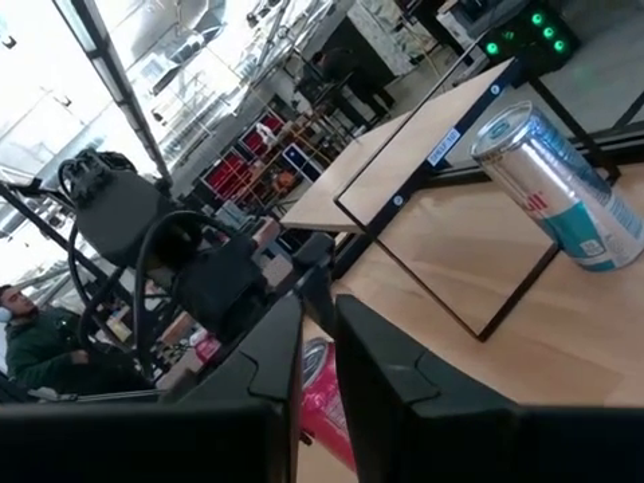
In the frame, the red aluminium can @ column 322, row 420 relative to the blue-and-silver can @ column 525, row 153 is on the left.
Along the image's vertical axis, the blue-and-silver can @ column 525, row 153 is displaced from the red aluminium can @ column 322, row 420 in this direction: up.
